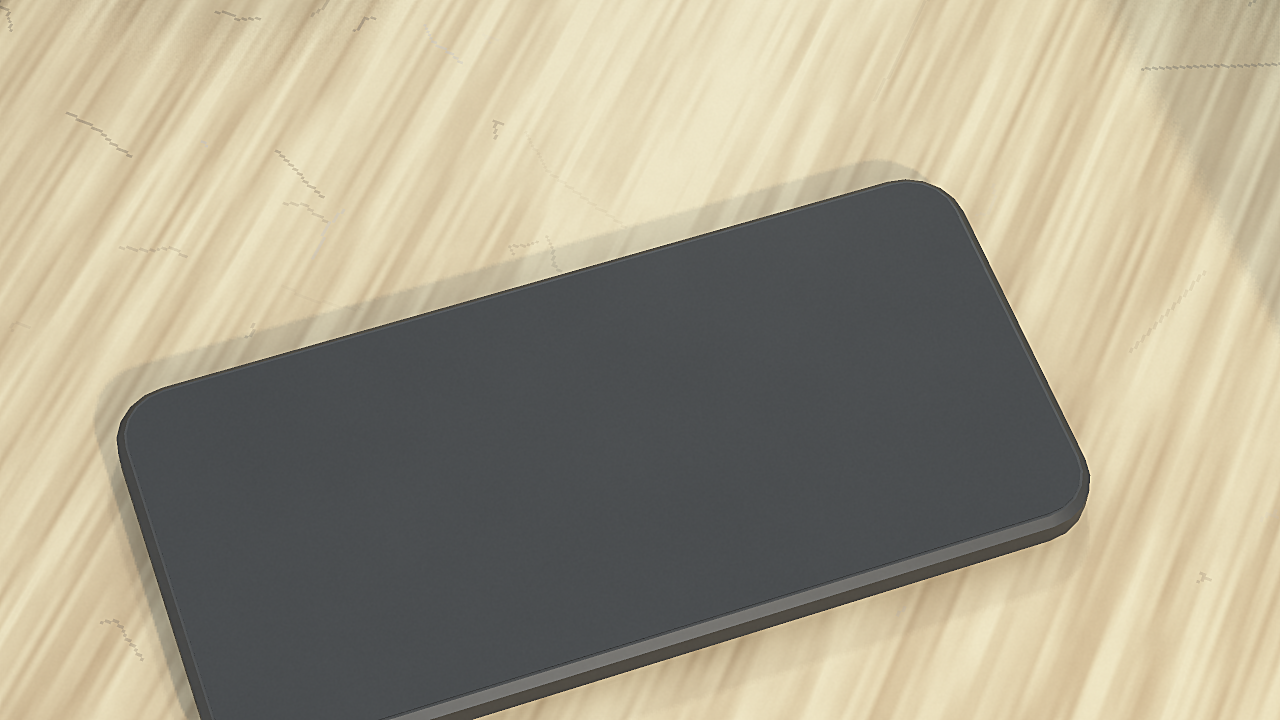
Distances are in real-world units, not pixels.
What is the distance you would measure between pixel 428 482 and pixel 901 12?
143 mm

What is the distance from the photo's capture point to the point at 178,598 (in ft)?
1.866

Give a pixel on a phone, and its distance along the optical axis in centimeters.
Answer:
[600,467], 58.4 centimeters

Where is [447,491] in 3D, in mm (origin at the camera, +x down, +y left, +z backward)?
(23, 34, -581)

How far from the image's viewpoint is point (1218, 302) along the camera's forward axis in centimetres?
61.5

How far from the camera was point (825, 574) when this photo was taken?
22.59 inches

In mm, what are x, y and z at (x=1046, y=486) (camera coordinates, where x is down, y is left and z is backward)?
(22, -71, -584)

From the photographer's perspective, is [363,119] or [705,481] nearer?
[705,481]

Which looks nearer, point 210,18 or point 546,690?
point 546,690

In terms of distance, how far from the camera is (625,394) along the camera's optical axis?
592 millimetres

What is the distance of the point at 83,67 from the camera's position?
63.8cm

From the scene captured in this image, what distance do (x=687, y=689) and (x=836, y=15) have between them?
149 millimetres

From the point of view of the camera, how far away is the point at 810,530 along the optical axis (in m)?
0.578

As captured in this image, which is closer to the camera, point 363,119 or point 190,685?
point 190,685

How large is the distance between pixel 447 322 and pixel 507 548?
4.8 centimetres

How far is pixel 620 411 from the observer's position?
0.590m

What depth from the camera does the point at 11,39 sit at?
64.2 cm

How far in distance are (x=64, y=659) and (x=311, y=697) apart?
46mm
